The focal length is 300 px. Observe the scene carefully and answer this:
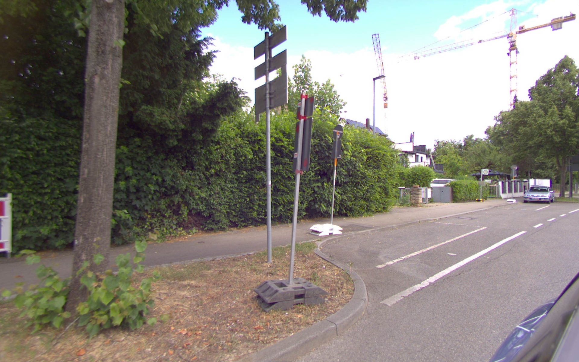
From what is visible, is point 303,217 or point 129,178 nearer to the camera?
point 129,178

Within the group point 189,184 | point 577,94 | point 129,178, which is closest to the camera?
point 129,178

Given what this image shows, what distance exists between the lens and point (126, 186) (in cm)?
629

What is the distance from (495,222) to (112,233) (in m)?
12.8

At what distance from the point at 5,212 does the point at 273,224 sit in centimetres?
619

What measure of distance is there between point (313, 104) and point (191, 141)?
4276 mm

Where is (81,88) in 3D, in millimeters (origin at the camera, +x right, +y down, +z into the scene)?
(-3880, -1627, 5693)

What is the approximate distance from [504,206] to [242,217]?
18.0m

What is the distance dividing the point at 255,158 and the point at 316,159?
2.45 metres

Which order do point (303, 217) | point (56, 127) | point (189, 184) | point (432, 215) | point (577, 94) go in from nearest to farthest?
point (56, 127) < point (189, 184) < point (303, 217) < point (432, 215) < point (577, 94)

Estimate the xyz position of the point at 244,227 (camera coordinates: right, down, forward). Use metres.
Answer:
(-1.21, 1.39, 8.75)

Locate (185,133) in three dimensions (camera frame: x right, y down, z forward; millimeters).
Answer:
(-2264, -963, 6783)

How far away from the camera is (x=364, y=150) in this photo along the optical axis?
11.6 metres

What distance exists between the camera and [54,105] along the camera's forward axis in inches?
228

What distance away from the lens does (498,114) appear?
60.1 metres

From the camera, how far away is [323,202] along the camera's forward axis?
10444 millimetres

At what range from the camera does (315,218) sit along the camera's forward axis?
35.4 ft

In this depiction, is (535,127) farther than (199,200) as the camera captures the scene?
Yes

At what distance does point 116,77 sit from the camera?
2.90 metres

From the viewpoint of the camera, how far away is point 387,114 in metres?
78.2

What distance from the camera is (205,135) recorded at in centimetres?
706

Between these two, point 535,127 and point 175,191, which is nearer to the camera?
point 175,191

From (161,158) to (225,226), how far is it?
251cm
